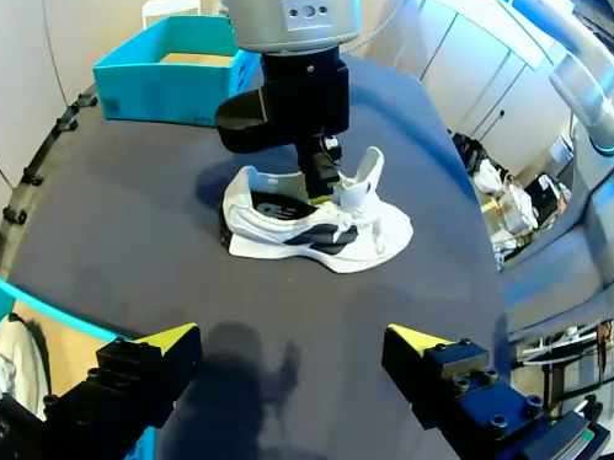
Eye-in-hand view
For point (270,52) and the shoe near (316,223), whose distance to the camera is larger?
The shoe near (316,223).

